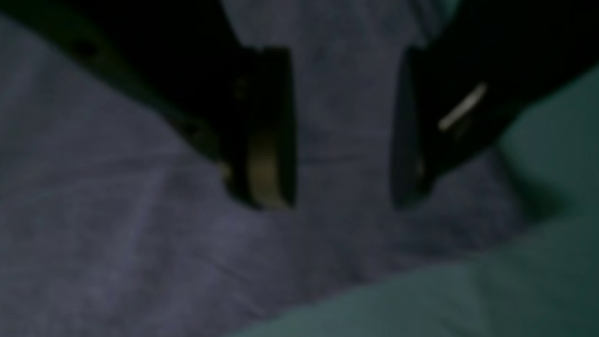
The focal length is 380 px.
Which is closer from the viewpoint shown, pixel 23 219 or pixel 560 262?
pixel 560 262

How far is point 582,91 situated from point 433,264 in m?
0.104

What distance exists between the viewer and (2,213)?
0.761 feet

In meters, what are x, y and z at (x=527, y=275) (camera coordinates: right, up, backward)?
(0.105, -0.050, -0.176)

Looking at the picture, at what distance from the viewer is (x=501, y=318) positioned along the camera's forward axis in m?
0.181

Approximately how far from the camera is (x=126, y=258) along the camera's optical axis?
0.220 meters

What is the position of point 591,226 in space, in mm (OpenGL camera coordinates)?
(130, -26, -167)

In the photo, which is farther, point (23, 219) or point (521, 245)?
point (23, 219)

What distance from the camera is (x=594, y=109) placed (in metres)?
0.161

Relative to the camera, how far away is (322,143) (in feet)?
0.619

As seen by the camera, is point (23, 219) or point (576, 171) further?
point (23, 219)

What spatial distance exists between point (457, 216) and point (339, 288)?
7.0cm

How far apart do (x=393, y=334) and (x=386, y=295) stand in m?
0.019

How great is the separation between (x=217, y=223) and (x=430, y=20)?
0.148 meters

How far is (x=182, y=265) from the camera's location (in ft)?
0.702

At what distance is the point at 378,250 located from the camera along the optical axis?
0.190 meters

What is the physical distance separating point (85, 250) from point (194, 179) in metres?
0.070

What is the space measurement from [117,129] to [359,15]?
0.448ft

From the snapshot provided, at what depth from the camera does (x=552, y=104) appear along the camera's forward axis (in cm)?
16.4

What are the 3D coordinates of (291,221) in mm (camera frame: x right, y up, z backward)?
(-5, -28, -197)

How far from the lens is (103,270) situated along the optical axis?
224 millimetres
